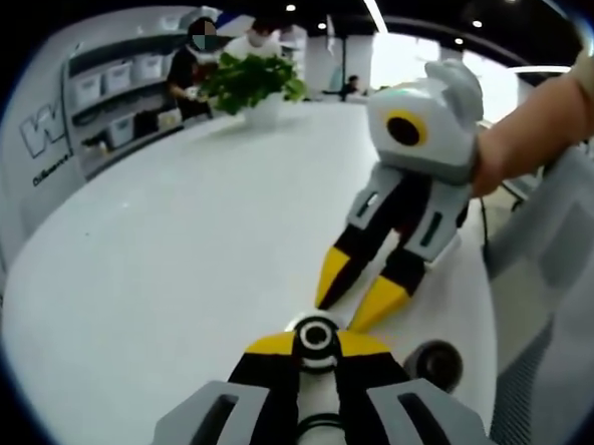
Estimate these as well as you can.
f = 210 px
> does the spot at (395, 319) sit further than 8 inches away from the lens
No.
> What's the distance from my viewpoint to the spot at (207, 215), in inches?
10.5 inches.
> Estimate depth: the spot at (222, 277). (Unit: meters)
0.184 meters.
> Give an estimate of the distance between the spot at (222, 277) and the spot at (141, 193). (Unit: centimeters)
32.6 centimeters.
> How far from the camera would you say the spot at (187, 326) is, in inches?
5.6 inches.
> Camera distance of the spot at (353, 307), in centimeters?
15.2 centimeters.
